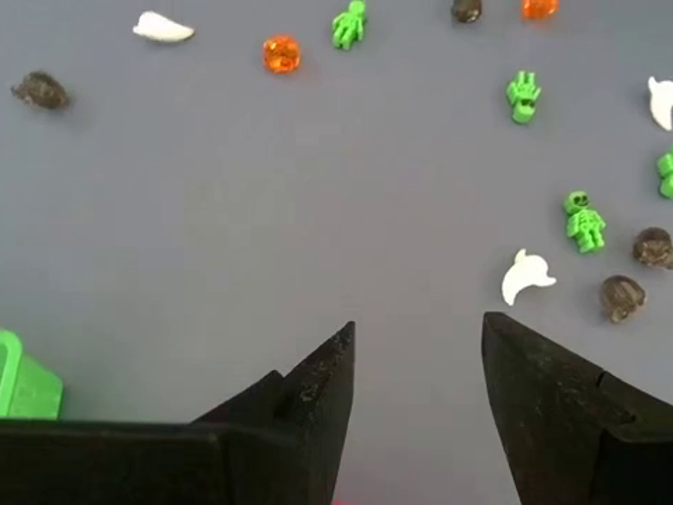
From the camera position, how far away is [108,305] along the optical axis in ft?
0.78

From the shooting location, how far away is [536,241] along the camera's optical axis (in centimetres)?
24.9

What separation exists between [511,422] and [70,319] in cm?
22.4

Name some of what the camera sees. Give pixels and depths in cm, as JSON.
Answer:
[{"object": "green skeletons", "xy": [520, 97], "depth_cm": 27.4}, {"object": "Halloween decoration", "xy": [585, 222], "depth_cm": 24.2}]

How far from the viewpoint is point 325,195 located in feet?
0.85

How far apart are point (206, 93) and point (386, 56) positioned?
0.385 feet

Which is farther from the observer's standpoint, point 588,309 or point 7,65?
point 7,65

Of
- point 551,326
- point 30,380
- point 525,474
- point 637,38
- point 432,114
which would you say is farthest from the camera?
point 637,38

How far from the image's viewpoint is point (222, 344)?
230 mm

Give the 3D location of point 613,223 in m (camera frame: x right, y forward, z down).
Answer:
(0.162, 0.253, -0.017)

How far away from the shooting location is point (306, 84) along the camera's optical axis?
0.949ft

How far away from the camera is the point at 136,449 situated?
36 millimetres

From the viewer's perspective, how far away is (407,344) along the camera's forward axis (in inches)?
9.01

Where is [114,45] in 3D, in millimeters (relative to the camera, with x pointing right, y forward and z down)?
(-142, 300, -132)

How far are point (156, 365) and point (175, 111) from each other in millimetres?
151

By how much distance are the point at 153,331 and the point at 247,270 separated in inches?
2.16

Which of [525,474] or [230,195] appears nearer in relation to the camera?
[525,474]

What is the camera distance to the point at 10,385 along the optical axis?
16.7 cm
